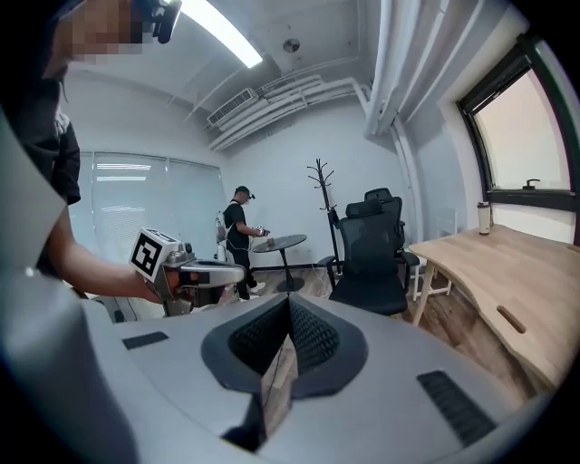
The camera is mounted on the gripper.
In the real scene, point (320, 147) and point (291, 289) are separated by 2.2 m, point to point.
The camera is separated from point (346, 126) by 1.8 m.
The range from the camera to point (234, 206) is 1.7 m.
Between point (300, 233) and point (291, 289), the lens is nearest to point (291, 289).
